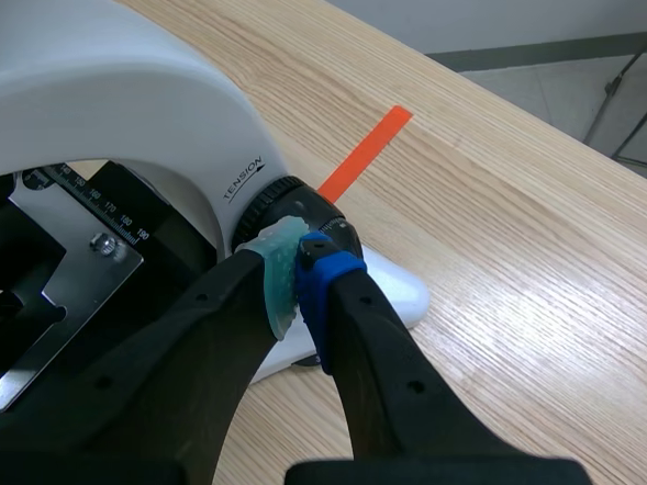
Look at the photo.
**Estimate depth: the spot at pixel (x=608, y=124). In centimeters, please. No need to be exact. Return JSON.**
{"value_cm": 122}

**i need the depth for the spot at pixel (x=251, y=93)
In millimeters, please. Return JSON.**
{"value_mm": 433}

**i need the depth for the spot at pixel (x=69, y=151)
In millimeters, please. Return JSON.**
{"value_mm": 124}

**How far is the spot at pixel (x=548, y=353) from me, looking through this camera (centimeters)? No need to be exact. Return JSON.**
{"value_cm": 32}

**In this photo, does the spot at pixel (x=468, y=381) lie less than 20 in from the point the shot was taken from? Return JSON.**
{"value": true}

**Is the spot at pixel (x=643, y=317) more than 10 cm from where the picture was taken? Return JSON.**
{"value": true}

